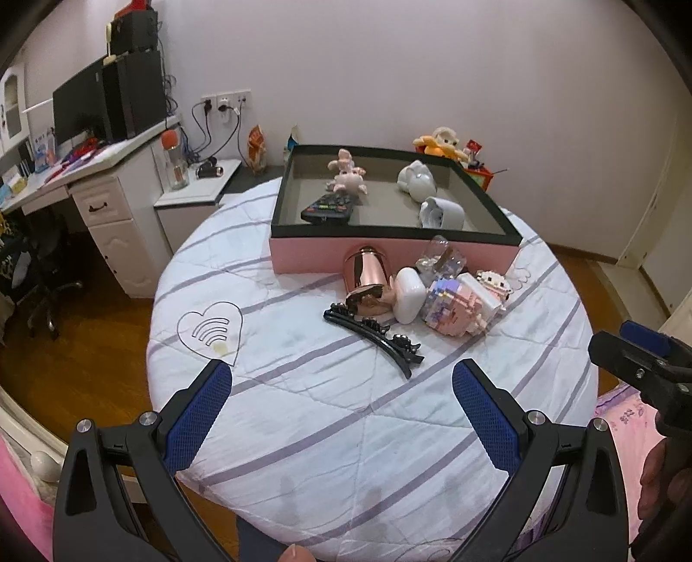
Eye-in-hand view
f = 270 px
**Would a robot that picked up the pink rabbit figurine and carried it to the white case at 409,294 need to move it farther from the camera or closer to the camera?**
closer

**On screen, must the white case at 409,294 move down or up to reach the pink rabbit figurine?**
up

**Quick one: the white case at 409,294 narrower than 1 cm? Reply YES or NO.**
NO

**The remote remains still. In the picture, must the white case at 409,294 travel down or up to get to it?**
up

